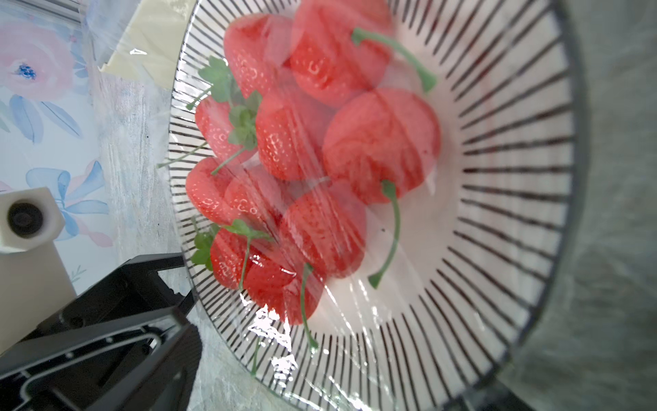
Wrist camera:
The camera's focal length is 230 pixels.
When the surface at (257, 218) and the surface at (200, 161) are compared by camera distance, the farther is the surface at (200, 161).
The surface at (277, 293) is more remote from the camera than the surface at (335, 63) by 0.032 meters.
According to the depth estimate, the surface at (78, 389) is 0.114 meters from the camera.
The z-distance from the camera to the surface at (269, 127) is 0.108 meters.
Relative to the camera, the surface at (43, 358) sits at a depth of 0.101 meters.
